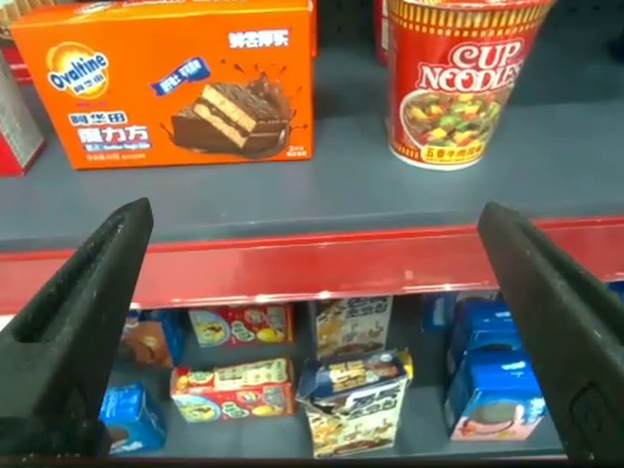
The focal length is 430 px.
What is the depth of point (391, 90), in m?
0.256
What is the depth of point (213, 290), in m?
0.245
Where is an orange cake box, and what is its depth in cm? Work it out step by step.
Position in the image: (170, 85)
Edges: (37, 87), (311, 78)
Size in the image = sqrt((311 - 37)^2 + (87 - 78)^2) = 274 px
Actual size: about 16.2 cm
Distance from the camera = focal length * actual size / size in the image = 430 * 16.2 / 274 = 25.4 cm
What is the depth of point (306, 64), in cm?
24.1
